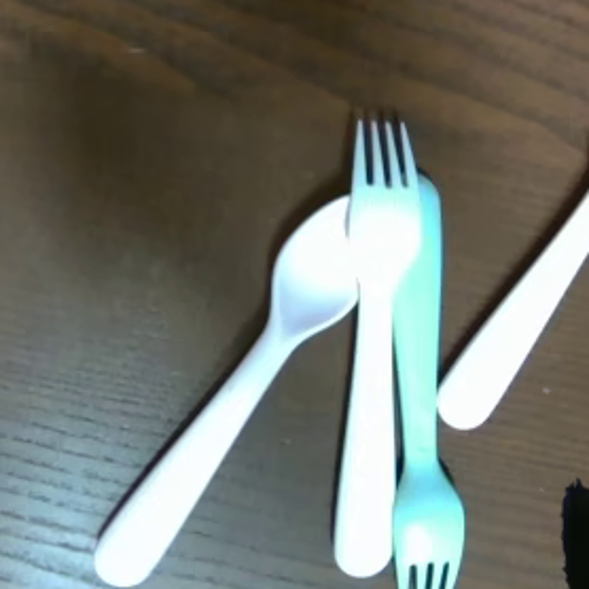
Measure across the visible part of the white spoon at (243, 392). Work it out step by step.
Real span ≈ 14.6 cm
Endpoints: (121, 586), (347, 230)
Apparent span = √((347 − 121)² + (586 − 230)²) = 422 px
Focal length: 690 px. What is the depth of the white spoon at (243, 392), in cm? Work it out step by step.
Depth = focal length × real span / apparent span = 690 × 14.6 / 422 = 23.9 cm
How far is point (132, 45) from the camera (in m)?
0.24
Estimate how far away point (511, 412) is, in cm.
25.5
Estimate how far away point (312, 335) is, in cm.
24.7
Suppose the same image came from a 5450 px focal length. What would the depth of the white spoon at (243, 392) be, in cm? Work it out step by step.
Depth = focal length × real span / apparent span = 5450 × 14.6 / 422 = 188.6 cm
